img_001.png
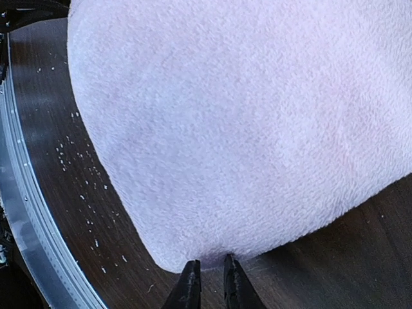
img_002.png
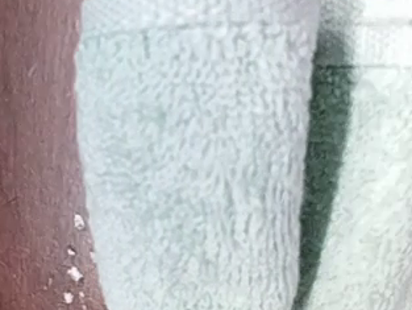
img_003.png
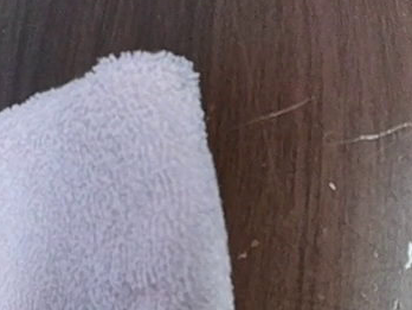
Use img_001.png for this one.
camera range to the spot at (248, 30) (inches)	3
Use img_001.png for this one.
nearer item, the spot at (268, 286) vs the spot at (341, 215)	spot at (341, 215)
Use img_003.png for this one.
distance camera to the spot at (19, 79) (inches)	6
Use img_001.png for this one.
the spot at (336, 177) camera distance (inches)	3
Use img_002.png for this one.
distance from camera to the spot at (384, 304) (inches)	3
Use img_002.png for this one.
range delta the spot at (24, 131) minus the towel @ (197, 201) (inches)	2
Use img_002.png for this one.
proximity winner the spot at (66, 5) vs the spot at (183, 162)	spot at (183, 162)
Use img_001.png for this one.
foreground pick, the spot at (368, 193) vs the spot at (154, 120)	spot at (368, 193)
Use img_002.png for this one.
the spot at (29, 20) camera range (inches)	4
